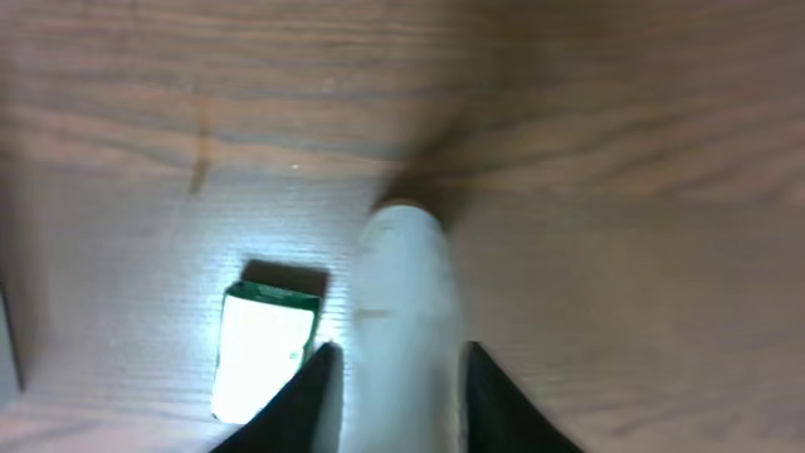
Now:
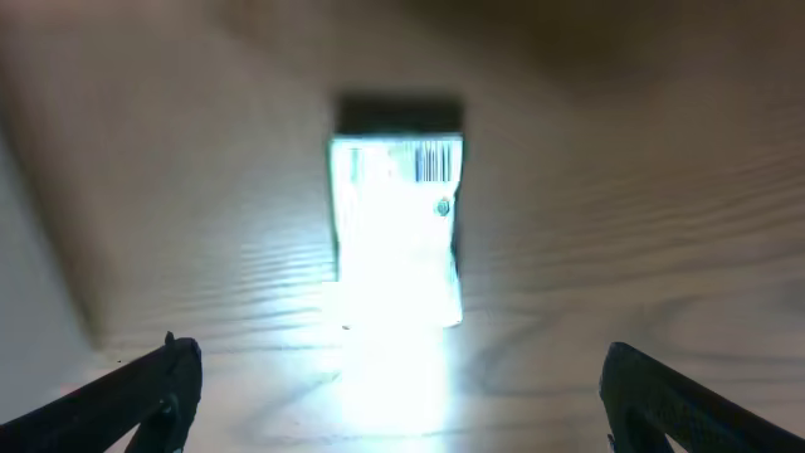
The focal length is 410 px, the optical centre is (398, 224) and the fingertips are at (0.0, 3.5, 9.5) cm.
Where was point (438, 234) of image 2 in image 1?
[287, 370]
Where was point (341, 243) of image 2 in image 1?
[219, 359]
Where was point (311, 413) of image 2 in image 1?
out of view
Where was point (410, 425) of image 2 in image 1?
out of view
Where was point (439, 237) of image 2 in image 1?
[288, 371]
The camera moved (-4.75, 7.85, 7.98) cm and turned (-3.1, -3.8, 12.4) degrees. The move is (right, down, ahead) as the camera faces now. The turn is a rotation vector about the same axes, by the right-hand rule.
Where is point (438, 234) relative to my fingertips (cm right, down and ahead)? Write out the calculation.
Match in image 1: (287, 370)
Lens distortion: small
Corrected for the turn = (287, 370) rotated by (3.1, 3.8, -12.4) degrees = (348, 361)
Shift in y = 361 − 234 = 127 px
Pixels from centre = 361 − 224 = 137 px
Depth = (focal length × move down − pixels from centre × move ahead) / shift = (410 × 7.85 − 137 × 7.98) / 127 = (3218.5 − 1093.26) / 127 = 2125.24 / 127 = 16.7 cm
Right of the camera = (x − centre x) × depth / focal length = (438 − 398) × 16.7 / 410 = 1.6 cm
Down from the camera = (y − centre y) × depth / focal length = (234 − 224) × 16.7 / 410 = 0.4 cm
From the fingertips = (right, down, depth) − fingertips = (1.6, 0.4, 16.7) − (0.0, 3.5, 9.5) = (1.6, -3.1, 7.2) cm
Is that point where the fingertips would close? no
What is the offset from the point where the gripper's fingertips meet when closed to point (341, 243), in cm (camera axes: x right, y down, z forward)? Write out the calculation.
Match in image 1: (219, 359)
Lens distortion: small
Corrected for the turn = (219, 359) rotated by (3.1, 3.8, -12.4) degrees = (282, 363)
Shift in y = 363 − 243 = 120 px
Pixels from centre = 363 − 224 = 139 px
Depth = (focal length × move down − pixels from centre × move ahead) / shift = (410 × 7.85 − 139 × 7.98) / 120 = (3218.5 − 1109.22) / 120 = 2109.28 / 120 = 17.6 cm
Right of the camera = (x − centre x) × depth / focal length = (341 − 398) × 17.6 / 410 = -2.4 cm
Down from the camera = (y − centre y) × depth / focal length = (243 − 224) × 17.6 / 410 = 0.8 cm
From the fingertips = (right, down, depth) − fingertips = (-2.4, 0.8, 17.6) − (0.0, 3.5, 9.5) = (-2.4, -2.7, 8.1) cm
Is that point where the fingertips would close? no
